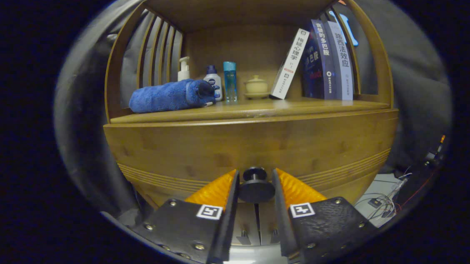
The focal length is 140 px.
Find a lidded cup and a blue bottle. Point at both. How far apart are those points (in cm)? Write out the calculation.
Lidded cup: at (257, 85), depth ≈ 39.0 cm
Blue bottle: at (230, 80), depth ≈ 40.9 cm
Gap in the image plane ≈ 8.9 cm
Depth gap = 40.9 − 39.0 = 1.9 cm
Straight-line distance = √(gap in the image plane² + depth gap²) = √(8.9² + 1.9²) = 9.1 cm
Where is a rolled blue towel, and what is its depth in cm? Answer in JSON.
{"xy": [170, 96], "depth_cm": 20.1}
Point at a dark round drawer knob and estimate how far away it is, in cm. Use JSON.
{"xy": [256, 188], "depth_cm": 10.7}
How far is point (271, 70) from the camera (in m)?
0.484
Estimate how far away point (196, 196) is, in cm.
8.0
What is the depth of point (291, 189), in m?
0.097
